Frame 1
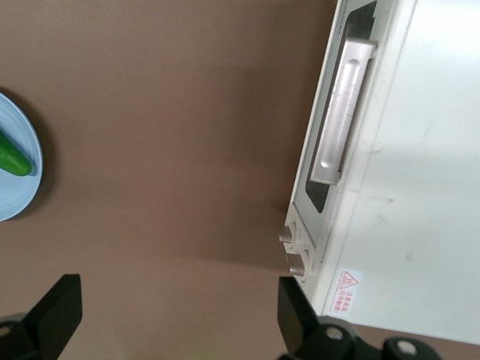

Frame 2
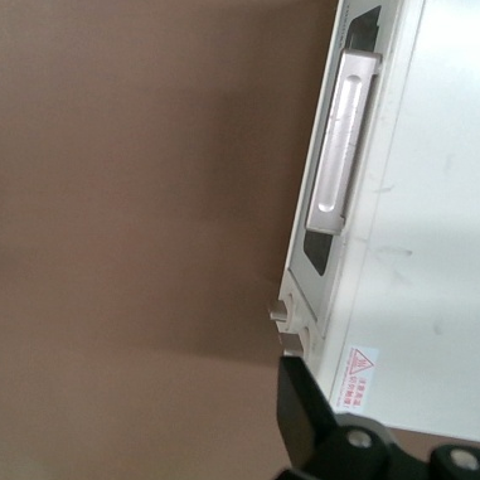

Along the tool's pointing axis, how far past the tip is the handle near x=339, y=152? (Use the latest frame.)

About 208 millimetres, forward only.

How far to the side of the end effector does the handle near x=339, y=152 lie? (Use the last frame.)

Roughly 129 millimetres to the right.

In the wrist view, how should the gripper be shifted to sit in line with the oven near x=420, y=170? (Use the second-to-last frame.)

I'd say 199 millimetres to the right and 27 millimetres up.

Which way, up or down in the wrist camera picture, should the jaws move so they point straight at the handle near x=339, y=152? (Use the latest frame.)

Direction: up.

